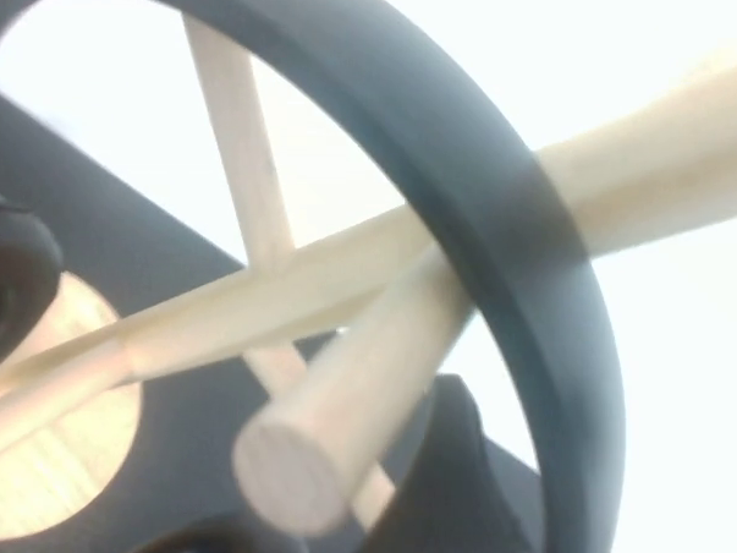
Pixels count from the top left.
Input: Quick one: depth of the point at (389, 531)? Roughly is fine.
Output: Maybe 7 cm.
Input: How far does the camera sit from the point at (446, 471)? Roughly is fine.
Output: 9 cm from the camera.
Input: What distance is the point at (467, 412) from the camera at? Roughly is fine.
Output: It's 10 cm away.
Input: Please verify whether the lens is less than 20 cm from the point at (152, 513). Write 1 for yes and 0 for no.
Output: 0
Input: distance between the point at (467, 412) and the point at (389, 531)? Roughly is fine.
Output: approx 3 cm
